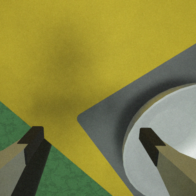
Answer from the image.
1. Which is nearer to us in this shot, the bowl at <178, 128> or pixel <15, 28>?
Pixel <15, 28>
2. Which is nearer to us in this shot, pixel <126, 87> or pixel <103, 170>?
Pixel <126, 87>
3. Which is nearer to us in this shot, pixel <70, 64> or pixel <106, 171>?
Pixel <70, 64>
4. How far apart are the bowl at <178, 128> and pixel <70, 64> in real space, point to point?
Approx. 217 mm
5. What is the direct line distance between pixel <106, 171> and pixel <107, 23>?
Approx. 264 mm
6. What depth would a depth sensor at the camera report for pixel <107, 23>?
Approx. 206 mm
